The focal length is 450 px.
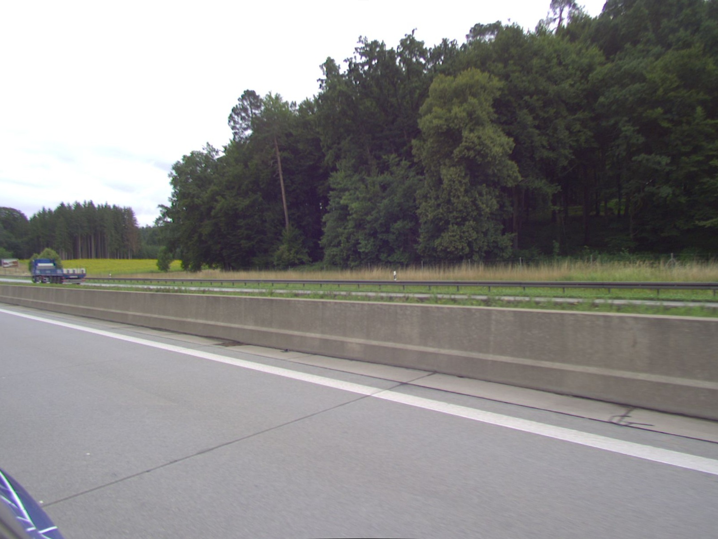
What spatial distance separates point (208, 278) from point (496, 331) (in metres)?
51.7

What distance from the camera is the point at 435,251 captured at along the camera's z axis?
40.9 m

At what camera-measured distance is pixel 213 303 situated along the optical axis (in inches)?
419

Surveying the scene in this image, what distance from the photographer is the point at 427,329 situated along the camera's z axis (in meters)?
6.58

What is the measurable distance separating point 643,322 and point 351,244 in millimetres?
42999

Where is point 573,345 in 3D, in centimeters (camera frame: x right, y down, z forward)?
(253, 87, 524)

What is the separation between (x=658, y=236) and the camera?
4711 cm

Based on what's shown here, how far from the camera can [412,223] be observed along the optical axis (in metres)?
46.1

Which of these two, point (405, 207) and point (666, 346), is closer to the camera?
point (666, 346)

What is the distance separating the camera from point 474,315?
613 cm

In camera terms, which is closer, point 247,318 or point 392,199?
point 247,318

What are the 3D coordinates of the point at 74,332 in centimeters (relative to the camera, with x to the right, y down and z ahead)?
(-754, 162, 1200)

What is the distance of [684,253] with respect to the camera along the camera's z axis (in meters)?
43.1

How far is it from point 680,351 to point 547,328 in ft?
4.46

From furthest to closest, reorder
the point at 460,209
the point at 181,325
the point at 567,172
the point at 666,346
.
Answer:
the point at 567,172 → the point at 460,209 → the point at 181,325 → the point at 666,346

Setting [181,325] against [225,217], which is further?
[225,217]

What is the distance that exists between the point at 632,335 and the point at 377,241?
139 feet

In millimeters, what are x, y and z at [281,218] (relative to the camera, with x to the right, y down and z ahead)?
(-12873, -8272, 74596)

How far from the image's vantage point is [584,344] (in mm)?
5139

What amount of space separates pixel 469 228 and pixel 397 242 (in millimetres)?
8793

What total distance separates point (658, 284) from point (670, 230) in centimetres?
2877

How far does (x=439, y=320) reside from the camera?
6543mm

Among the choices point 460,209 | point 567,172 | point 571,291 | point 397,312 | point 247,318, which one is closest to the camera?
point 397,312
